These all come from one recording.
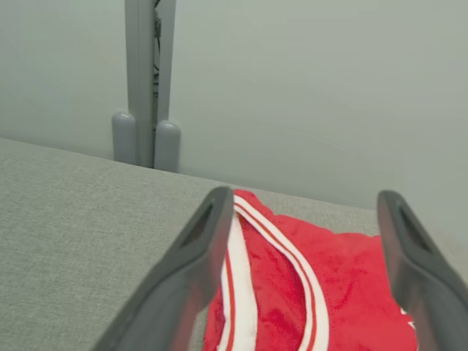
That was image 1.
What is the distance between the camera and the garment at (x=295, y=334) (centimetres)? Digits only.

23.1

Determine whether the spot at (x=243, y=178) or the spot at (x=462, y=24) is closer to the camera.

spot at (x=462, y=24)

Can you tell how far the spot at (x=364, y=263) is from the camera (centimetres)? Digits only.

27.4

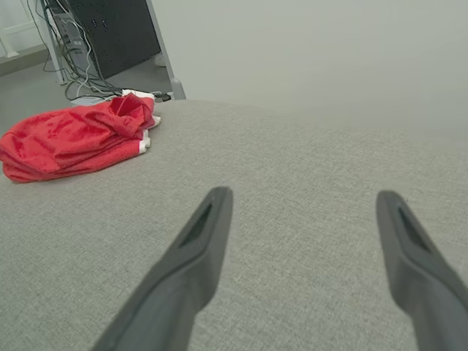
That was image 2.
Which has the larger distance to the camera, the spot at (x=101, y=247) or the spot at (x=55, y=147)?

spot at (x=55, y=147)

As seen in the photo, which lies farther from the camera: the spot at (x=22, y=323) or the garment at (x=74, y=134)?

garment at (x=74, y=134)

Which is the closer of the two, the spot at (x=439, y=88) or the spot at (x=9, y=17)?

spot at (x=439, y=88)

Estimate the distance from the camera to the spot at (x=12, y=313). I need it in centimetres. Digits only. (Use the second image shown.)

29.4

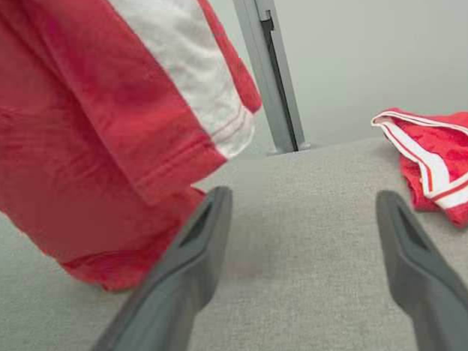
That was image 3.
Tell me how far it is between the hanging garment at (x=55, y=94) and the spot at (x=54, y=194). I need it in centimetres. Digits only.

6.2

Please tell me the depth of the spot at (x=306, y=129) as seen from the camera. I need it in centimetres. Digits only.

72.7

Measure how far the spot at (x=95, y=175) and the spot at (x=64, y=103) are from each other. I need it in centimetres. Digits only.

4.5

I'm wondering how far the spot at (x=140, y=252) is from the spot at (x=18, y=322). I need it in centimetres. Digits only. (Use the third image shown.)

11.6

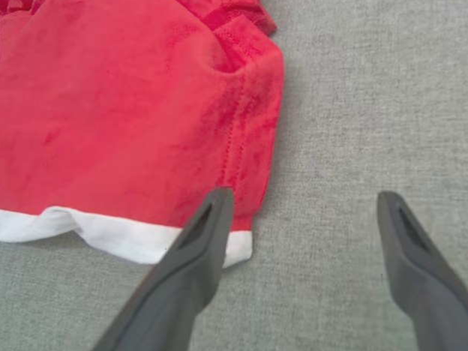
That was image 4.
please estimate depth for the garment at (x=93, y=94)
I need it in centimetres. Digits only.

18.8

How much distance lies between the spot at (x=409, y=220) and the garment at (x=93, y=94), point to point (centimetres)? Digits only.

15.7

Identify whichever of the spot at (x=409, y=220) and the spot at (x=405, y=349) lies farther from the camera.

spot at (x=405, y=349)

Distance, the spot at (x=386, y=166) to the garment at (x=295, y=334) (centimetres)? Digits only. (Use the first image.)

46.3

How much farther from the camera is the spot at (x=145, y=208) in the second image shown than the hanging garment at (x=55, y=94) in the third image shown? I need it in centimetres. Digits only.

14.7

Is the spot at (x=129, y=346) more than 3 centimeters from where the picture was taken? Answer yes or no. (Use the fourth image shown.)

Yes

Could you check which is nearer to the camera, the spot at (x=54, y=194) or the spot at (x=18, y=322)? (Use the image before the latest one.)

spot at (x=54, y=194)

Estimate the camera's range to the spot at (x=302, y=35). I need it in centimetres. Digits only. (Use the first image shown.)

50.5

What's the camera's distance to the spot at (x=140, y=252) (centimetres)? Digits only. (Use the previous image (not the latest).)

28.5

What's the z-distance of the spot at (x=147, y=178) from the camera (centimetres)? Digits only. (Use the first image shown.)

38.0

